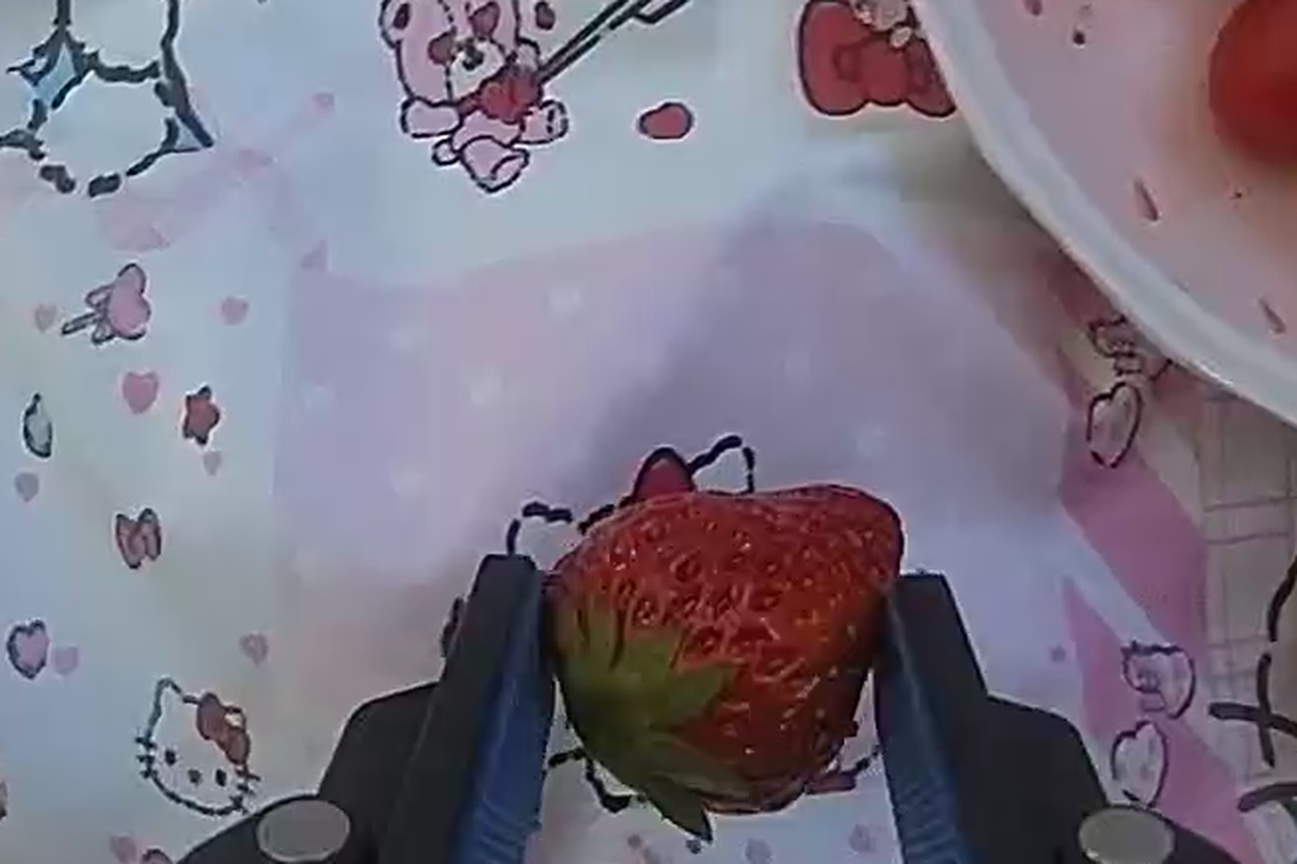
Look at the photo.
(1) How wide is the strawberry at (706, 620) where the fingers would close on it?
Solution: It measures about 1.1 inches.
(2) What depth does the camera see the strawberry at (706, 620) at?
Solution: 4.2 inches or so.
